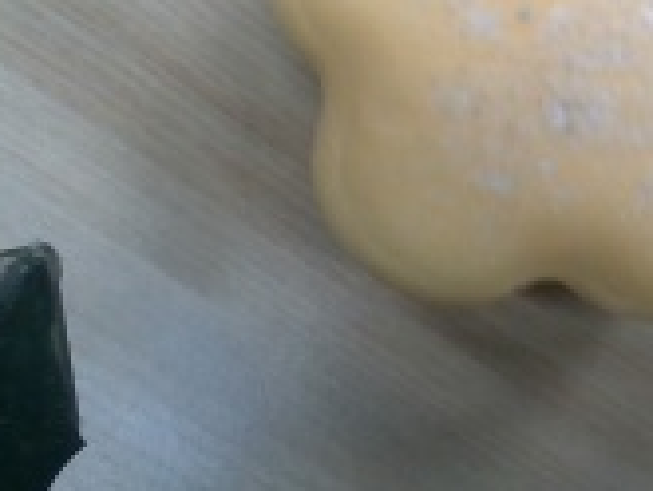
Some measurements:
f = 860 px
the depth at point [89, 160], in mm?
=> 119
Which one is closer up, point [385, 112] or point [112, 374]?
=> point [385, 112]
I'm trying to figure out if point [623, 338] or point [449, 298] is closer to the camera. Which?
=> point [449, 298]
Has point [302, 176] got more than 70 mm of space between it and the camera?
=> Yes.
